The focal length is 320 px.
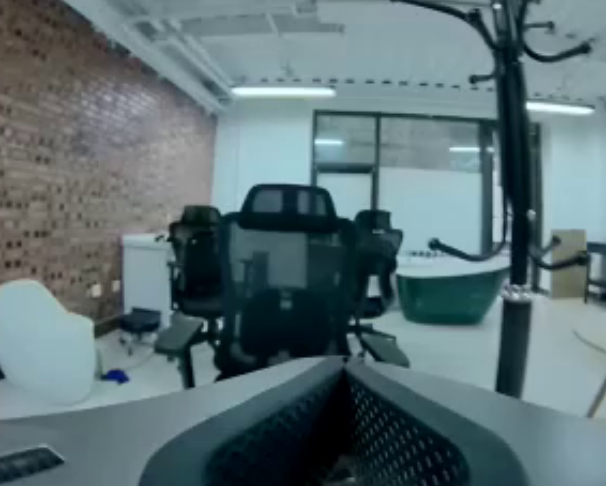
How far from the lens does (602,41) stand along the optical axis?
2422 mm

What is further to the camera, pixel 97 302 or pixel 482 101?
pixel 482 101

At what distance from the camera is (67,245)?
102.57 inches

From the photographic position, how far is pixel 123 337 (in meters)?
3.000

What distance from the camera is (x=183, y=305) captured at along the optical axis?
110.49 inches

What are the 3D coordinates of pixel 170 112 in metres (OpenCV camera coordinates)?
(-1.795, -1.676, 3.964)

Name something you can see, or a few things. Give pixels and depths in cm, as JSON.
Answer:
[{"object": "stand", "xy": [512, 142], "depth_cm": 47.5}]

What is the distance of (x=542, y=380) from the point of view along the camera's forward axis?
2320 millimetres

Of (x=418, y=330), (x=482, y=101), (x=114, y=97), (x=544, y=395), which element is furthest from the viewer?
(x=482, y=101)

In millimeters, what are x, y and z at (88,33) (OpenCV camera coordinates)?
(-2042, -1835, 2359)

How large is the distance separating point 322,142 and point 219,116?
6.157ft

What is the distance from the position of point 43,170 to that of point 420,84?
5.129 m

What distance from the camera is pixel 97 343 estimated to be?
291.1 cm

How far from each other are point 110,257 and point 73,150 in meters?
1.149

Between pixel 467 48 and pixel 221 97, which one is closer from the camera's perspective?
pixel 467 48

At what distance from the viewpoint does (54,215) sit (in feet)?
7.969

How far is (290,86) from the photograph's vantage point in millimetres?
4103

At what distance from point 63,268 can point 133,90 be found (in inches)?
78.78
